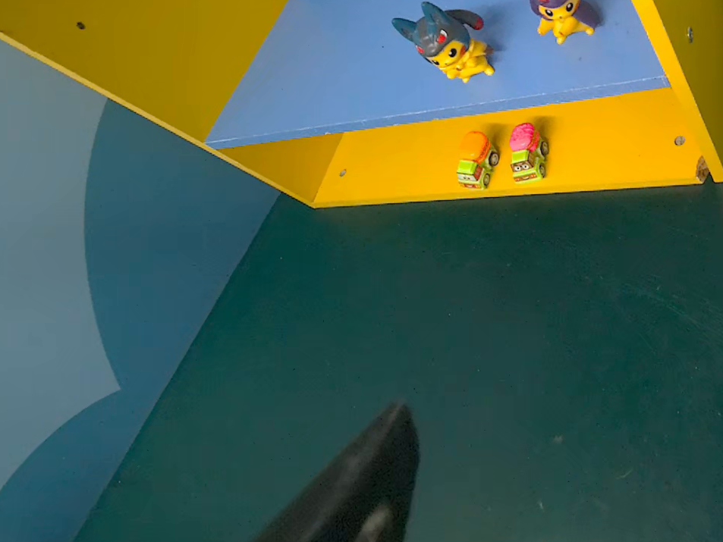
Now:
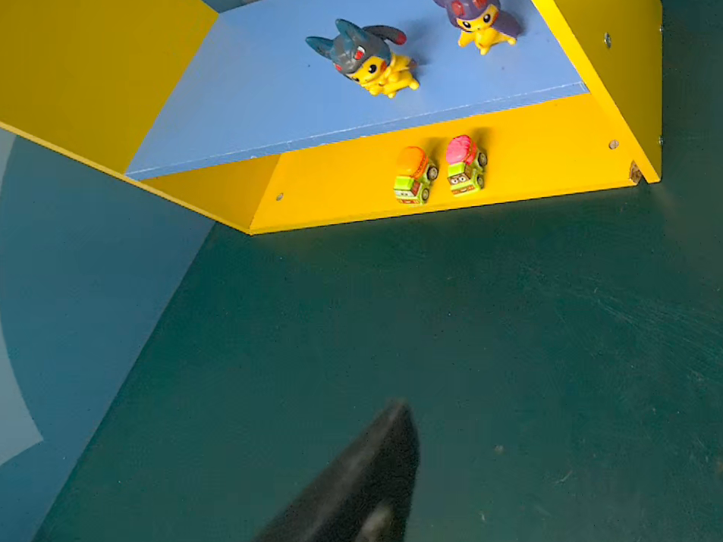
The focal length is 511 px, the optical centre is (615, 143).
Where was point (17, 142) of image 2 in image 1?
[107, 110]
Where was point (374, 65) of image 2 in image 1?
[454, 49]
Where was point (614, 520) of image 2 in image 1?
[676, 522]
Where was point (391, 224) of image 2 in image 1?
[451, 207]
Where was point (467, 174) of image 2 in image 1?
[530, 162]
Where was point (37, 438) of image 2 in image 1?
[116, 387]
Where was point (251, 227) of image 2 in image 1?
[315, 200]
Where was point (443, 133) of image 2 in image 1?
[509, 119]
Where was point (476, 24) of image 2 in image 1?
[558, 12]
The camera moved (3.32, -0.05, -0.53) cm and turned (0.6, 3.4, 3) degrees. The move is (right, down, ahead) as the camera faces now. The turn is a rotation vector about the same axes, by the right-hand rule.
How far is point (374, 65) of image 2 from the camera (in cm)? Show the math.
Same point in image 1: (454, 49)
Lens distortion: small
With the camera's turn undone = (454, 49) rotated by (-0.6, -3.4, -3) degrees = (416, 62)
Parallax in x = 416 - 374 = 42 px
Pixels from centre = 416 - 615 = -199 px
Depth = (focal length * move right - pixels from centre * move ahead) / parallax = (511 * 3.32 - (-199) * (-0.53)) / 42 = (1696.52 - 105.47) / 42 = 1591.05 / 42 = 37.9 cm
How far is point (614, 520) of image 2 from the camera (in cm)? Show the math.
Same point in image 1: (676, 522)
Lens distortion: small, but non-square pixels can throw off triangulation
Estimated depth: about 33.8 cm
